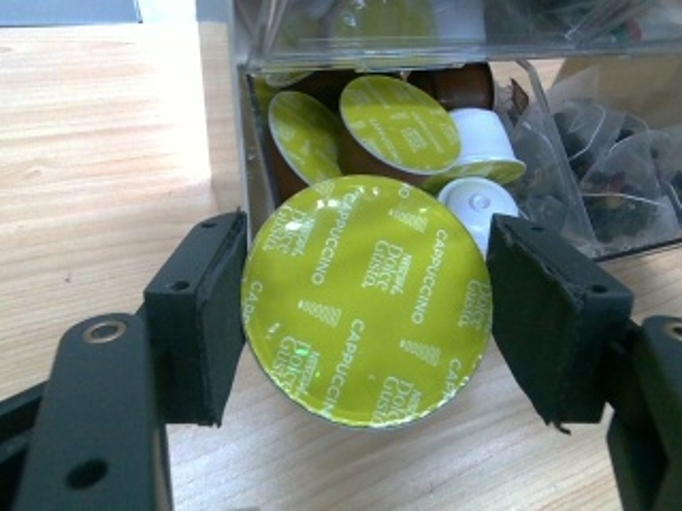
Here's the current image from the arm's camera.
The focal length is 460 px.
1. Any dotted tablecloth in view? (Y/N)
N
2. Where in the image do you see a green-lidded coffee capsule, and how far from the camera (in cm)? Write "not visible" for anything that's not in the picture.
(367, 299), 8.6 cm
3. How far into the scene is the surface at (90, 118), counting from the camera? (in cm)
32.1 cm
